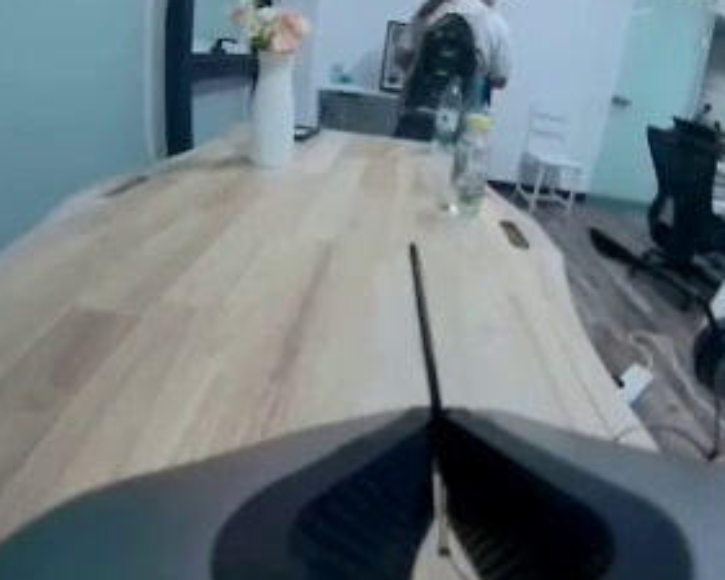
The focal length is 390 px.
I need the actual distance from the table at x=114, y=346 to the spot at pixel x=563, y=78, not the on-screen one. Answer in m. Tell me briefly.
Close to 3.57 meters.

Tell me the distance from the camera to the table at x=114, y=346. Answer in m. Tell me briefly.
That's 0.29 meters.

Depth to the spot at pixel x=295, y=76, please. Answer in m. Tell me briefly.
I'd say 2.01 meters.

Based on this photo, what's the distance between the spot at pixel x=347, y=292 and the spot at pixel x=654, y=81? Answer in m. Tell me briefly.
Somewhere around 3.92 meters.

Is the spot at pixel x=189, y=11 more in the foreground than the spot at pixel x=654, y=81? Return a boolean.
true

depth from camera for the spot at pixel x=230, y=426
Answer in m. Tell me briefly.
That's 0.24 meters.

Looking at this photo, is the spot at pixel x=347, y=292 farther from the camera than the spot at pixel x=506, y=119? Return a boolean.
false

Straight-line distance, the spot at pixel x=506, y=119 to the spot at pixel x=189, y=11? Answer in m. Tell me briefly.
2.65 meters or so.

